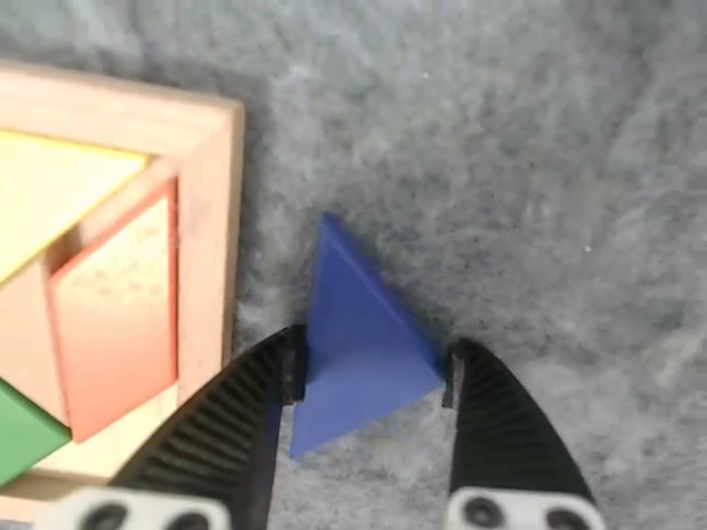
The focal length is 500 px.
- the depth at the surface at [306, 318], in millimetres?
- About 118 millimetres.
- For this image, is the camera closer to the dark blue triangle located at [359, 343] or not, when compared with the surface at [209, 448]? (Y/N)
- N
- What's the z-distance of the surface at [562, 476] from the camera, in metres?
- 0.08 metres, roughly.
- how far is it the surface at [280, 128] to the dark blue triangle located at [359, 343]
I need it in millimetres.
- ~51 millimetres
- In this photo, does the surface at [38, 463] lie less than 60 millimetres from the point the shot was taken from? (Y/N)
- N
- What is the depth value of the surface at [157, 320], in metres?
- 0.11 metres from the camera.
